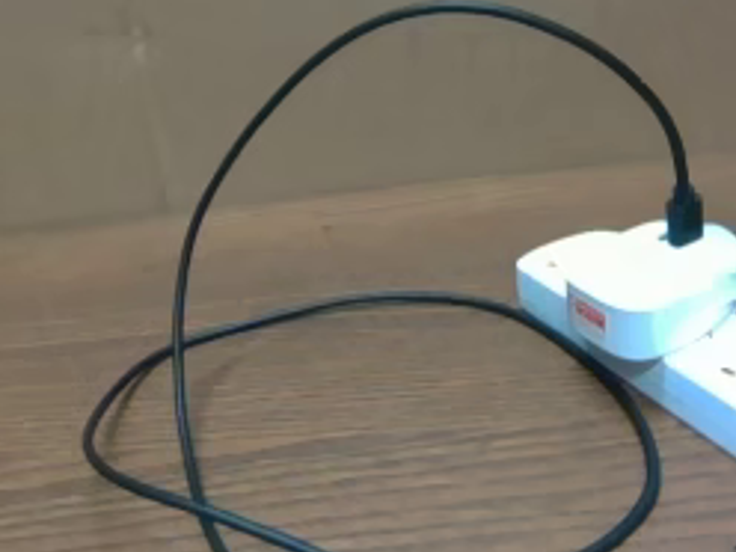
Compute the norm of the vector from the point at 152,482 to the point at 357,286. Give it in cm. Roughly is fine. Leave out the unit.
17

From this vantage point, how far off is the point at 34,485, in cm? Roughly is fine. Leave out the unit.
41

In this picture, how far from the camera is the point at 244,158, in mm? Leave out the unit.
638

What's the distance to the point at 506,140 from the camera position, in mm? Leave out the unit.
630

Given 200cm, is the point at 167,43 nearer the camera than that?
Yep

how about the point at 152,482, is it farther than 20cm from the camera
Yep

